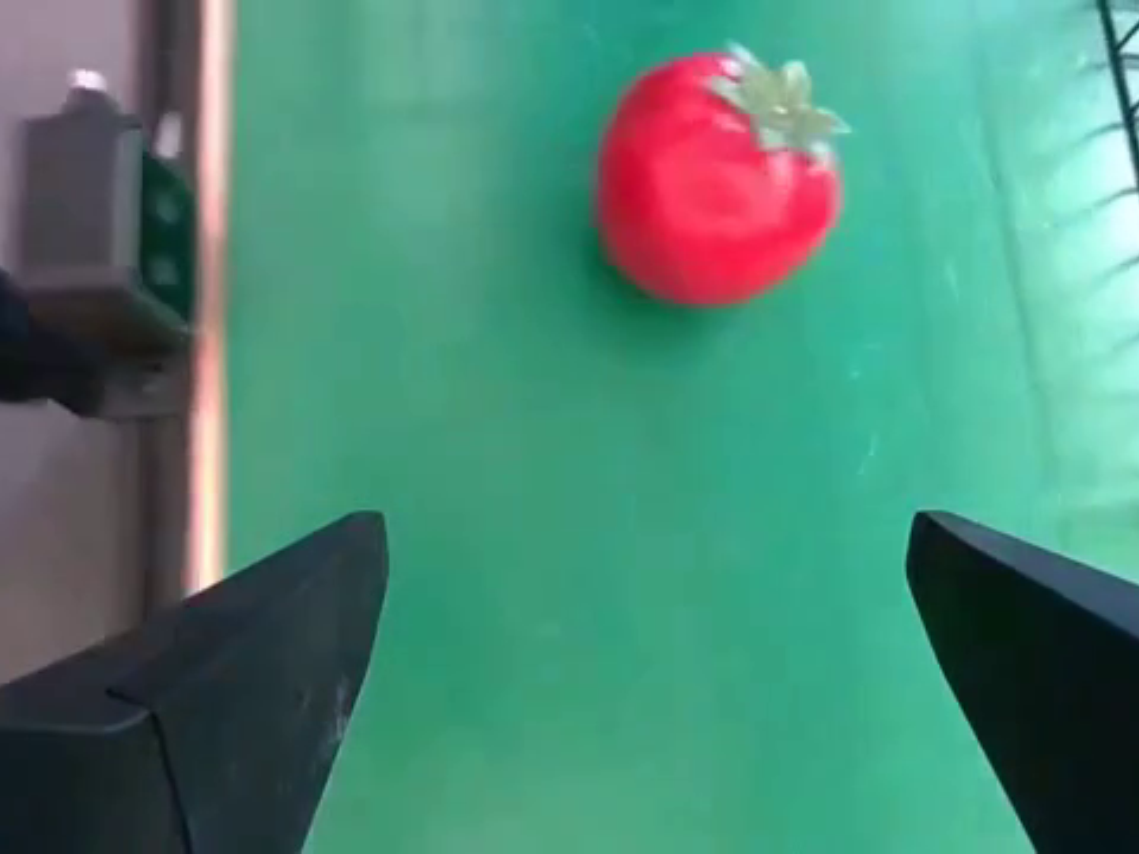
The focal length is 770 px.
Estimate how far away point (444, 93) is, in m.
0.26
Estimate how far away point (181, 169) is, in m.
0.23
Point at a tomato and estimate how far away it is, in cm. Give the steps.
Location: (717, 162)
Edges: (711, 305), (726, 52)
Size in the image = √((726 - 711)² + (305 - 52)²) = 253 px
True size ≈ 6.9 cm
Distance = focal length · true size / size in the image = 770 · 6.9 / 253 = 21.0 cm
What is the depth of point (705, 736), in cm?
22.9
